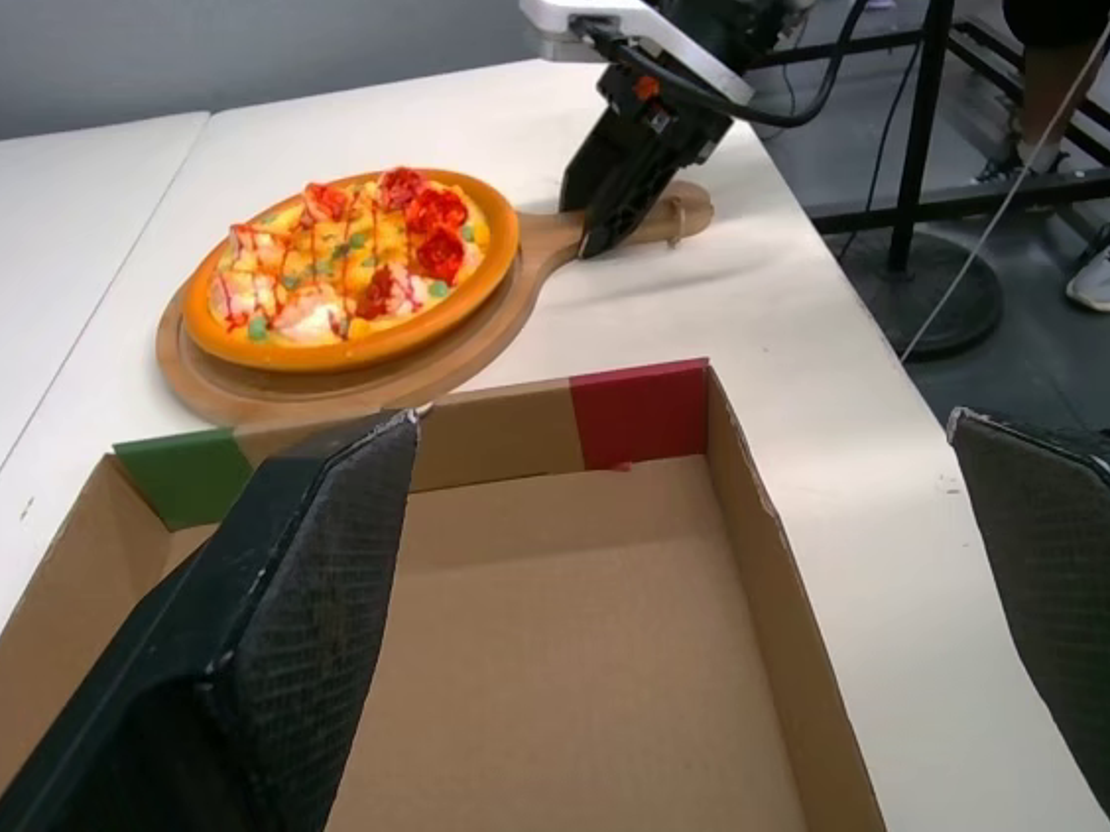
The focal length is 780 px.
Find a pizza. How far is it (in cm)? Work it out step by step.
Position in the image: (351, 260)
Edges: (207, 284), (488, 234)
Size in pixels = √((488 − 207)² + (284 − 234)²) = 285 px
True size ≈ 13.9 cm
Depth = focal length × true size / size in pixels = 780 × 13.9 / 285 = 38.0 cm
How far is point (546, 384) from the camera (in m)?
0.272
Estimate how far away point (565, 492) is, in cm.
29.2
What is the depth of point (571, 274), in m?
0.402
